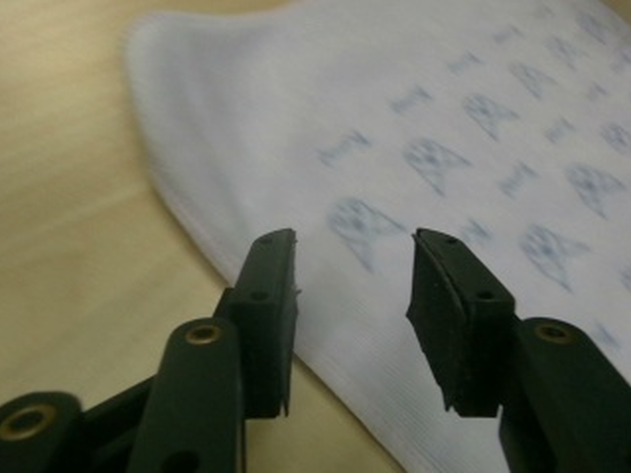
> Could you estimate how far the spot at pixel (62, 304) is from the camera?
126 millimeters
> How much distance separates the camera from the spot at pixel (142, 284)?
135 millimeters
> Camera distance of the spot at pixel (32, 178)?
144 millimeters
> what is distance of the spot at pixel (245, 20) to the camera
207 millimeters
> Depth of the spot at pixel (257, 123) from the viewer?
180 millimeters
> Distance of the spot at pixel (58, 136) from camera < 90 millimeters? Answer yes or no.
no
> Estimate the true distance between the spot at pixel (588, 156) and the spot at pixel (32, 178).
261 millimeters
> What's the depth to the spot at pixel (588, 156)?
232 millimeters
